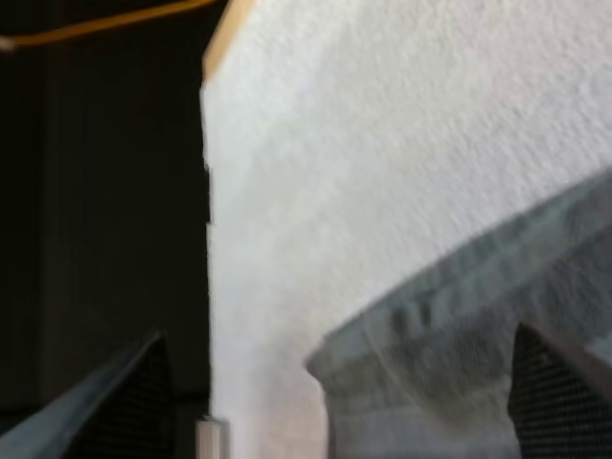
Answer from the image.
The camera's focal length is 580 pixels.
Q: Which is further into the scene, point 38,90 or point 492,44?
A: point 38,90
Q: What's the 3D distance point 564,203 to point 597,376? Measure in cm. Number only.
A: 14.6
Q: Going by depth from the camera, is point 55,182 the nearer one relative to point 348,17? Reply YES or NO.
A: NO.
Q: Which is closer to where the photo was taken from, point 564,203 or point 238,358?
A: point 564,203
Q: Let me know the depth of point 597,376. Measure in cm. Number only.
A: 8.3
